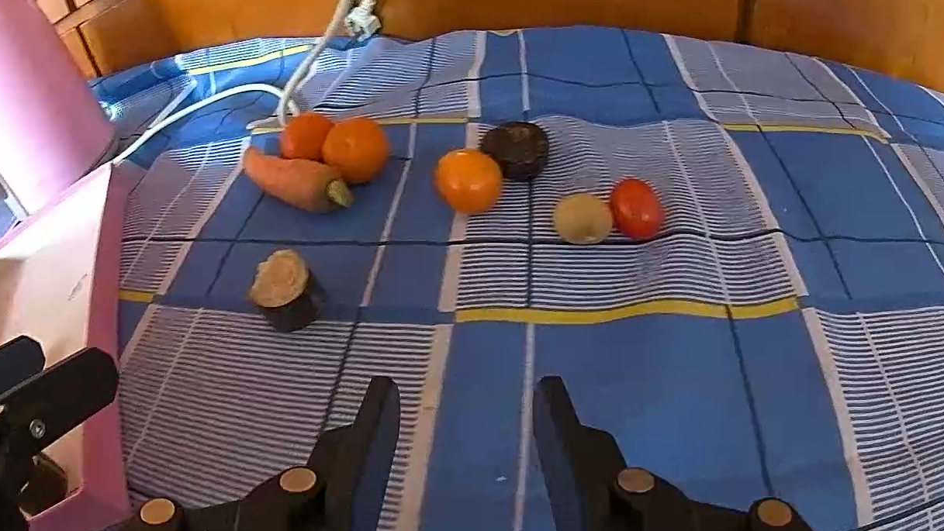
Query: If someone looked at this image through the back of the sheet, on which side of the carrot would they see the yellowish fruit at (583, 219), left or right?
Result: left
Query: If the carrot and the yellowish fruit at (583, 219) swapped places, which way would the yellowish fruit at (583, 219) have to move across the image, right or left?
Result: left
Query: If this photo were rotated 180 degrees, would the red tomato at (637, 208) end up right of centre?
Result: no
